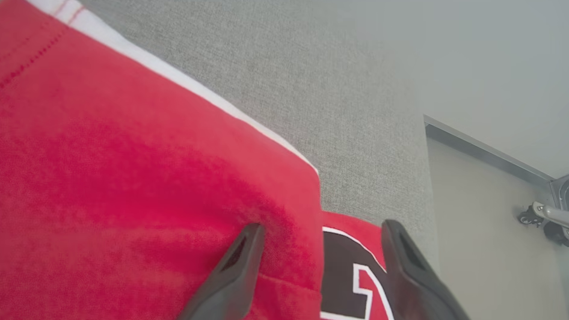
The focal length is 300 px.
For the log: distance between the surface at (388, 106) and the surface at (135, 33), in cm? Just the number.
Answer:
20.3
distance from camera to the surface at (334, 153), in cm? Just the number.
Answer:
21.6
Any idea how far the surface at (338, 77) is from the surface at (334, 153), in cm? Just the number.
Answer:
8.2
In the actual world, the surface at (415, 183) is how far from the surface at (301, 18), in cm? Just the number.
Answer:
18.2
